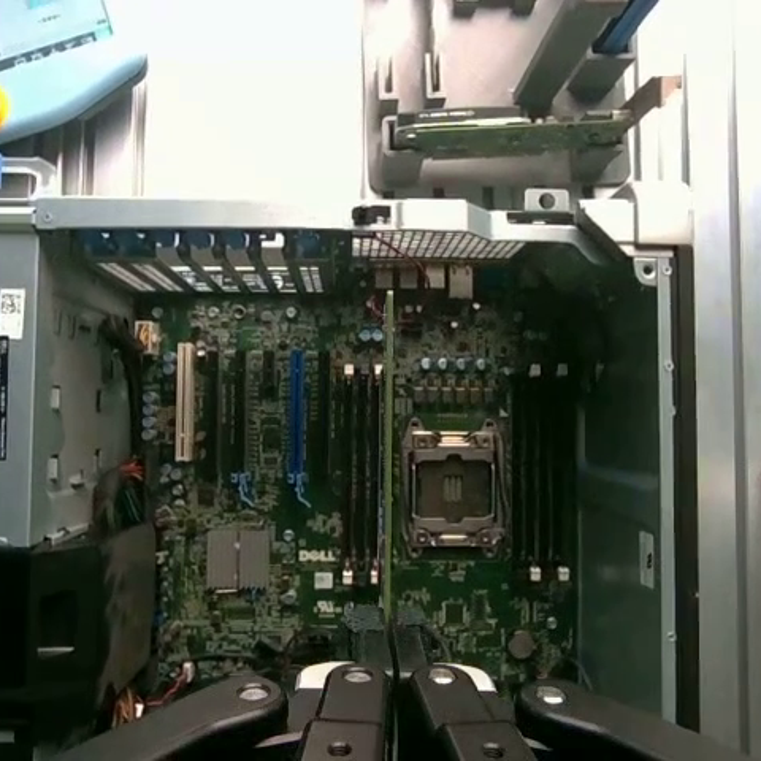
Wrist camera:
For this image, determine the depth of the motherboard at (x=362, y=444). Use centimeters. Approximately 46.7 cm
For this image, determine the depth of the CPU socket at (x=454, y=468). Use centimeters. Approximately 46.5 cm
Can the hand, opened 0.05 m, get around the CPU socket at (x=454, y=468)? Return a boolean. False
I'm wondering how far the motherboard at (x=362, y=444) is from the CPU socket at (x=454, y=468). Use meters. Approximately 0.071 m
